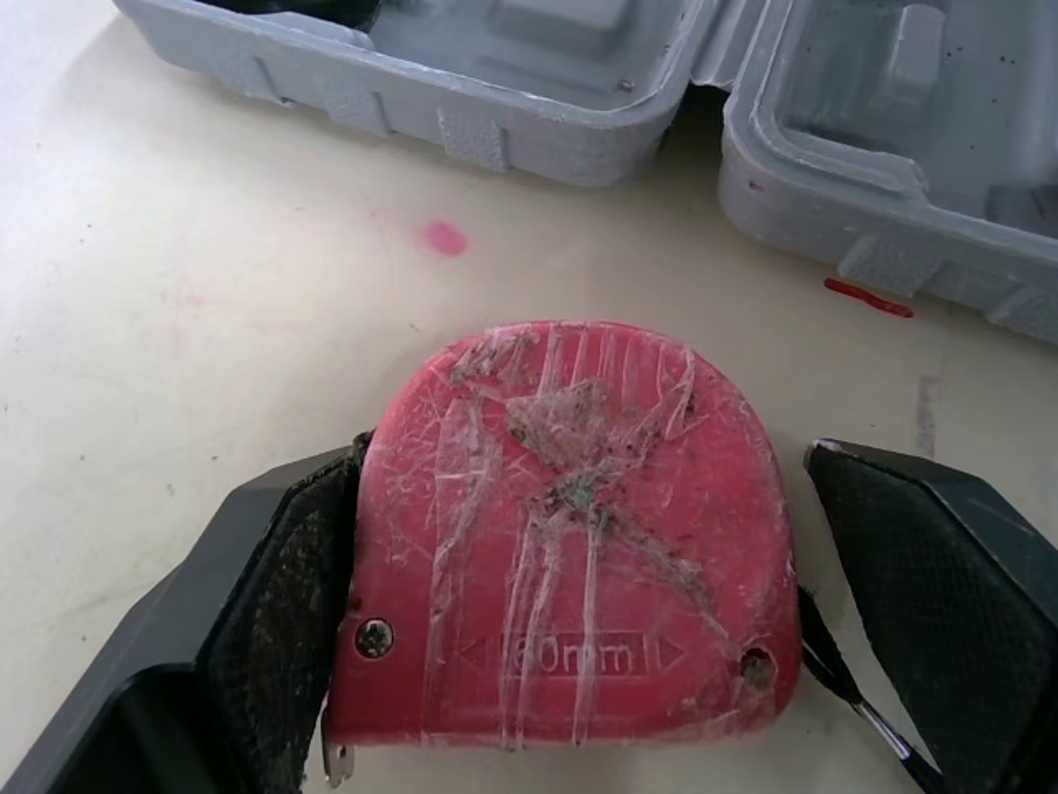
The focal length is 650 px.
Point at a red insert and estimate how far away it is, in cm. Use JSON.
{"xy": [574, 558], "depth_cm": 8.0}
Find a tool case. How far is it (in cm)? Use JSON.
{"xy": [890, 124], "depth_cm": 11.7}
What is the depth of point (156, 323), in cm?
11.4
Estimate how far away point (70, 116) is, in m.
0.133
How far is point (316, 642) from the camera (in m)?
0.078
